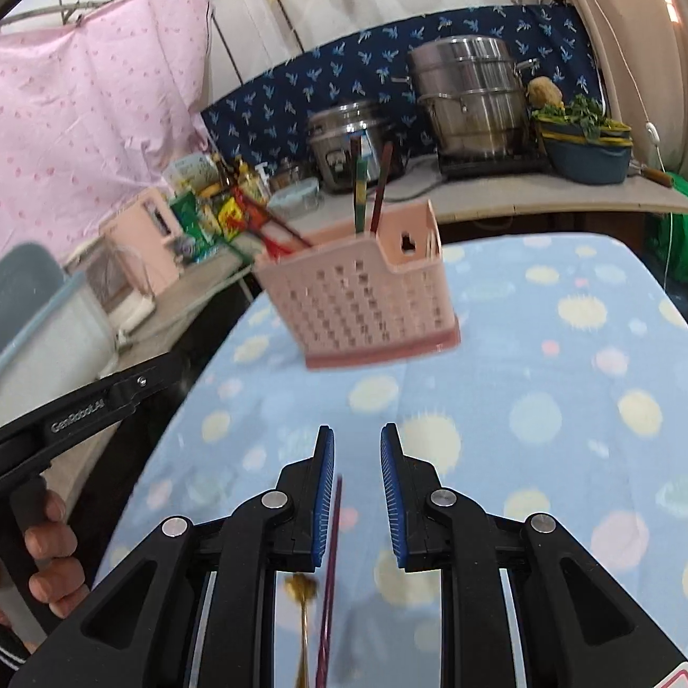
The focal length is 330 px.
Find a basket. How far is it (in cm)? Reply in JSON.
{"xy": [358, 299], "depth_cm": 31.2}
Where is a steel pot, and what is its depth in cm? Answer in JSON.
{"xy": [332, 127], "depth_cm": 72.6}
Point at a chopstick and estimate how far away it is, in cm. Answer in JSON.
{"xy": [323, 631], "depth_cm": 17.1}
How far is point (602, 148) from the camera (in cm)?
41.7
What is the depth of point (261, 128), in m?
0.987
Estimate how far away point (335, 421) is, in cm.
32.2
